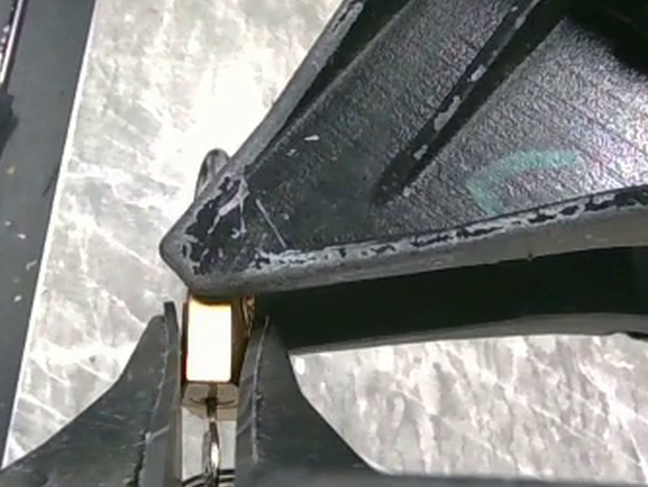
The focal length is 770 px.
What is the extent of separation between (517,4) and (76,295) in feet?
0.946

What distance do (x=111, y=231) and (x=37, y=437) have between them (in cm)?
10.4

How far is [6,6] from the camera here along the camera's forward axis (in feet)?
1.254

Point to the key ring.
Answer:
[214,470]

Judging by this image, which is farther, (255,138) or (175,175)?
(175,175)

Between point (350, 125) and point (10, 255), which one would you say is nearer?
point (350, 125)

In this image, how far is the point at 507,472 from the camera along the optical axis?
0.415 metres

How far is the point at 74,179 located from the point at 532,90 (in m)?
0.295

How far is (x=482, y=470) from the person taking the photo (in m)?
0.410

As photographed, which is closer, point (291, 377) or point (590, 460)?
point (291, 377)

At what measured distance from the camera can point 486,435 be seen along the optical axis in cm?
41.6

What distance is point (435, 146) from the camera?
0.395 feet

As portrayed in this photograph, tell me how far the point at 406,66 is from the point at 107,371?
0.885 feet

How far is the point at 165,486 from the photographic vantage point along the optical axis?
7.2 centimetres

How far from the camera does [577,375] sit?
44.8 centimetres

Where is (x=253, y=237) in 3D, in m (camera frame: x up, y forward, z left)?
(0.001, 0.123, 0.012)

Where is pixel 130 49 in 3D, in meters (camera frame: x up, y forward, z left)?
(0.104, 0.402, 0.104)

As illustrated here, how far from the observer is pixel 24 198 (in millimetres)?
363
